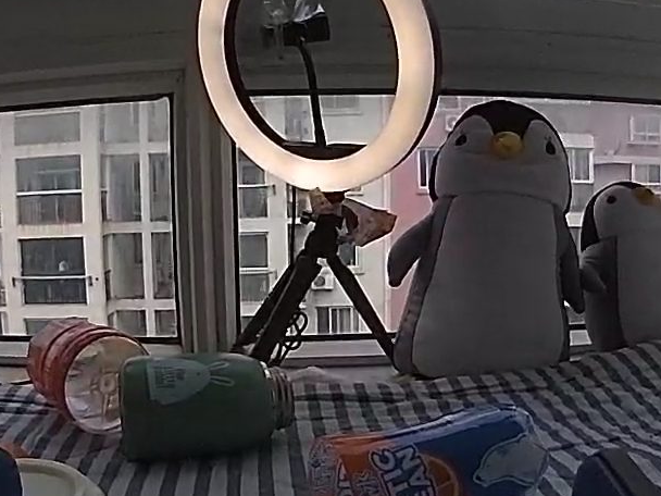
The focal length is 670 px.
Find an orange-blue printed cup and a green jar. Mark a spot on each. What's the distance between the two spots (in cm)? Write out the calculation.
Orange-blue printed cup: at (384, 486), depth ~ 31.8 cm
Green jar: at (214, 403), depth ~ 46.7 cm
Difference across the image ~ 10.1 cm
Depth difference = 46.7 - 31.8 = 14.9 cm
Total distance = sqrt(difference across the image**2 + depth difference**2) = sqrt(10.1**2 + 14.9**2) = 18.0 cm
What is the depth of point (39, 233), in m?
0.80
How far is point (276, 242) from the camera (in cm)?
78.7
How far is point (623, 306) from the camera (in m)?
0.66
